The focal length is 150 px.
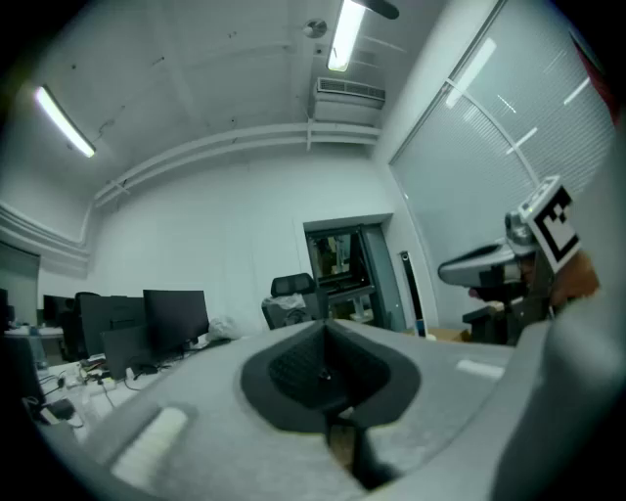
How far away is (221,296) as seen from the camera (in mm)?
1389

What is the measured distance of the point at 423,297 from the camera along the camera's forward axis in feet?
5.171

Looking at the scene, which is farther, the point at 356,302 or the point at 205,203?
the point at 356,302

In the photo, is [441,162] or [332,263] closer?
[441,162]

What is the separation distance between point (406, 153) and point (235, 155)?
2.474 meters

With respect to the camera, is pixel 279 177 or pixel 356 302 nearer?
pixel 279 177

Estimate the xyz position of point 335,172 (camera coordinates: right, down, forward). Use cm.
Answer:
(21.8, -111.5, 199.2)

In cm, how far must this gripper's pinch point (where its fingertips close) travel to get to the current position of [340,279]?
222.9

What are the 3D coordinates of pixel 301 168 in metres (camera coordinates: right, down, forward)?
(-0.259, -1.153, 1.944)

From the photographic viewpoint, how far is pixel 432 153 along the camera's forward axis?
117.4 cm

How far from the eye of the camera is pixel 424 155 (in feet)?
4.172

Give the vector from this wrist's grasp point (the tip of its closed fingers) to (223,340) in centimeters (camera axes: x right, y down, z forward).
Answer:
(-89.2, 77.9, 97.7)

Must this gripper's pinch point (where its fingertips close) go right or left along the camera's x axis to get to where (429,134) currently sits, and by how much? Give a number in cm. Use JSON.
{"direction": "right", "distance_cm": 117.0}

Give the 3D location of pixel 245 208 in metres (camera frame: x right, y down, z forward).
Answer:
(-0.925, -0.502, 1.675)

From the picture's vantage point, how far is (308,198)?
1.809 meters

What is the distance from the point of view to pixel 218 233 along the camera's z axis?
1.559 metres

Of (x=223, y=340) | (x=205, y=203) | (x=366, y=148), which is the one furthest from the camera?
(x=366, y=148)

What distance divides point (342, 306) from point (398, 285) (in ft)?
3.121

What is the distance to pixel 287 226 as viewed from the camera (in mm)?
1666

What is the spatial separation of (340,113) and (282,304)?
2464 mm

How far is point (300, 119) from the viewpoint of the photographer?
70.07 inches

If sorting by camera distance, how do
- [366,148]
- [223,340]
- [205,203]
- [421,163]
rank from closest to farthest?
1. [223,340]
2. [421,163]
3. [205,203]
4. [366,148]

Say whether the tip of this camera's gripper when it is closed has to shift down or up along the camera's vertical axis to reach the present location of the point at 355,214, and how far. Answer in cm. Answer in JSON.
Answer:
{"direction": "up", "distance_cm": 49.6}

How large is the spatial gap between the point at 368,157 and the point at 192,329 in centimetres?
318.2

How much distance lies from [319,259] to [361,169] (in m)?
1.545

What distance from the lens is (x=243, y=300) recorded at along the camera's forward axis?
1.403 meters

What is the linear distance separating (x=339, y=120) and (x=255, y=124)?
4.101 feet
